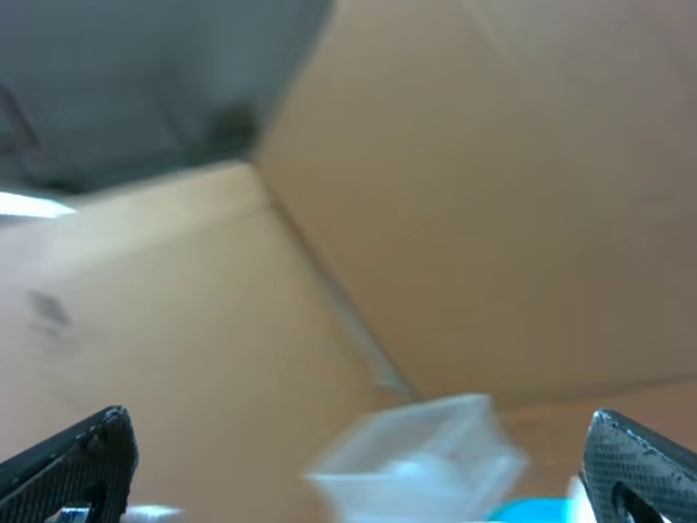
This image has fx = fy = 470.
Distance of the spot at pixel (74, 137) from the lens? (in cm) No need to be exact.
216 cm.
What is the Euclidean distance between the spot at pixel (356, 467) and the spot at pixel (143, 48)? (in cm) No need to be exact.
194 cm.
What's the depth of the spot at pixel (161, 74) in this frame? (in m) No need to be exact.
2.17 m.
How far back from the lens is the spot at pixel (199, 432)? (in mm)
901 mm.
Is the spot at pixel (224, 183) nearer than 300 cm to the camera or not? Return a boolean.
True
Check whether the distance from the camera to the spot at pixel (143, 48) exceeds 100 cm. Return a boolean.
True
